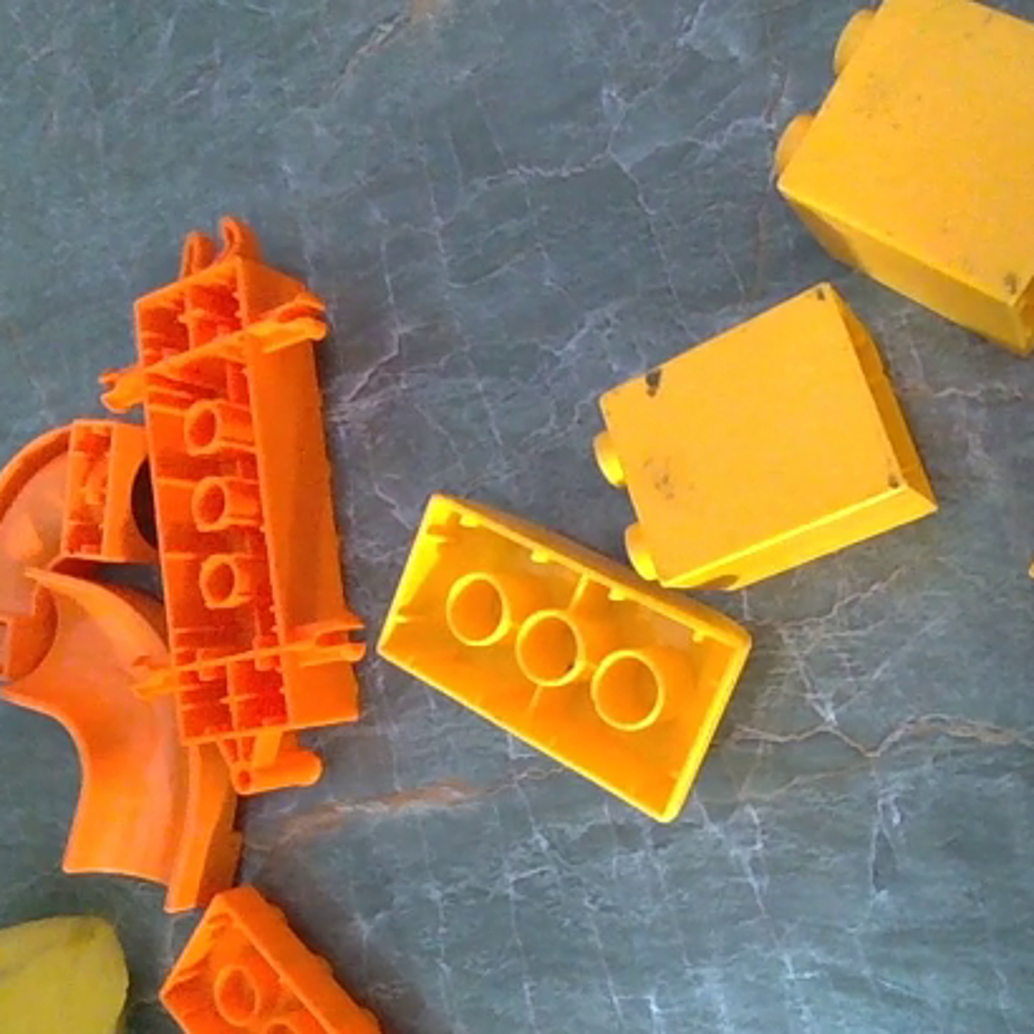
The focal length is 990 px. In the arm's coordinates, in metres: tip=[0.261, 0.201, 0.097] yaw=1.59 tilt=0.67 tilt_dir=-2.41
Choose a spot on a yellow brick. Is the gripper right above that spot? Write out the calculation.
Yellow brick: pixel (969, 165)
Where the gripper would land: (846, 821)
Error right in the picture ≈ 0.026 m
Error up in the picture ≈ 0.094 m
Picture right, in the arm's axes = (cos(yaw), sin(yaw)) = (cos(1.59), sin(1.59)) = (-0.019, 1.000)
Picture up, in the arm's axes = (-sin(yaw), cos(yaw)) = (-1.000, -0.019)
Move = error right × picture right + error up × picture up = 0.026 × (-0.019, 1.000) + 0.094 × (-1.000, -0.019) = (-0.094, 0.024) m
New position = tip + move = (0.261, 0.201) + (-0.094, 0.024) = (0.167, 0.225) m
Length of the move = √((-0.094)² + 0.024²) = 0.097 m
Lined up (within 0.02 m)? 0.097 ≥ 0.02, so no
